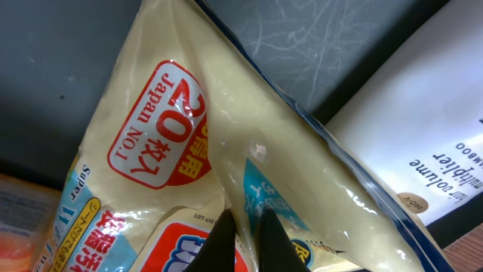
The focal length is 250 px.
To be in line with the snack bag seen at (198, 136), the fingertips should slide 1.7 cm to the left.
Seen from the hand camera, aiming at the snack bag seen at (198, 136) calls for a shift up.
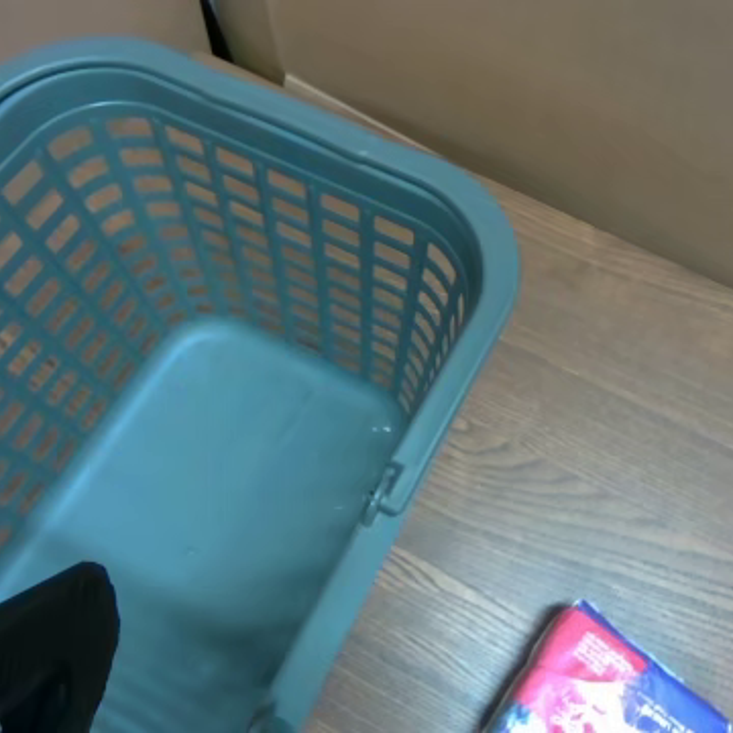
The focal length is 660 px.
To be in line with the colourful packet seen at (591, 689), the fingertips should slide 9.5 cm to the right.
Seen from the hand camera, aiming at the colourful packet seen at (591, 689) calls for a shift down.
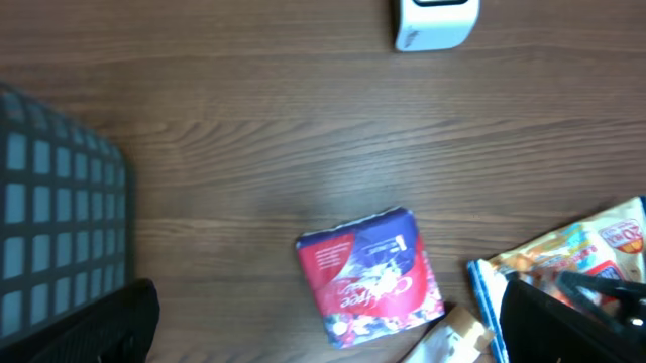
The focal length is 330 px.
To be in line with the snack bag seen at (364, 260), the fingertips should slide 4.4 cm to the right.
